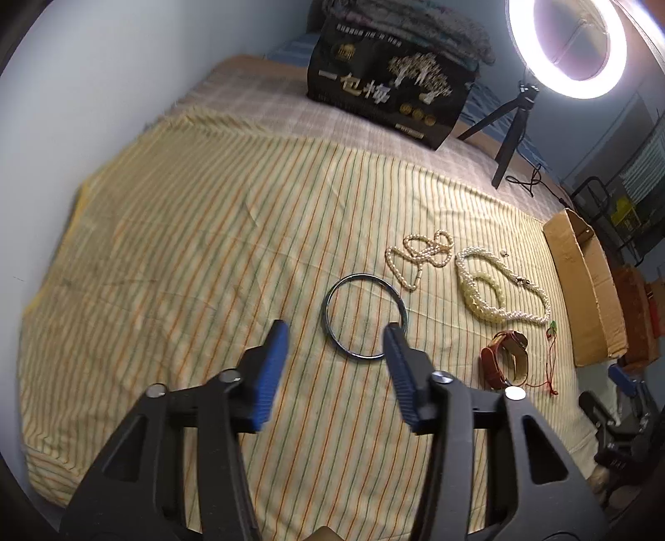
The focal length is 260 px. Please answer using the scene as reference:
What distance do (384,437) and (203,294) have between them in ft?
0.568

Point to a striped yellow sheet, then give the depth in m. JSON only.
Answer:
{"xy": [187, 233], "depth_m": 0.190}

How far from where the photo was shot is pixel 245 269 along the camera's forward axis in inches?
7.51

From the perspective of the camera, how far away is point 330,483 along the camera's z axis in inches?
5.16

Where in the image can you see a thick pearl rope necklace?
(499,291)

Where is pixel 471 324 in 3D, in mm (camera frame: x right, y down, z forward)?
(133, 60, 217)

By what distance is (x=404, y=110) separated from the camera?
0.318m

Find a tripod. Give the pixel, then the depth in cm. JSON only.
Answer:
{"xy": [513, 136], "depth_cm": 31.6}

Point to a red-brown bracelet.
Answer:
[505, 364]

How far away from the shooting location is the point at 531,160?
57.9 cm

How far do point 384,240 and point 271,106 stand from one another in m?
0.257

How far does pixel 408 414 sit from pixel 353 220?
193 millimetres

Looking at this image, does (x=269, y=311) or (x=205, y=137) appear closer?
(x=269, y=311)

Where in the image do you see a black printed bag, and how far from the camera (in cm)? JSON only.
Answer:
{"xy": [387, 88], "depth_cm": 30.5}

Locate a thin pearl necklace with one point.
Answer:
(420, 254)

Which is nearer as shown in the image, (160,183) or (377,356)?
(377,356)

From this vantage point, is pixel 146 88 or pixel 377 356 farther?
pixel 146 88

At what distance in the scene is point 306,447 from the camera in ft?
0.466

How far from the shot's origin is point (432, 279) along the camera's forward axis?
0.231 metres

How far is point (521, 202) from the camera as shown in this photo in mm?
371

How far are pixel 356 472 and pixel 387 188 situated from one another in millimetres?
275

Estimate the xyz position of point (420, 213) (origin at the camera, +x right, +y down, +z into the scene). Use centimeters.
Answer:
(9.7, -5.5, 27.1)

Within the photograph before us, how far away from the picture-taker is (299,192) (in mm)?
240
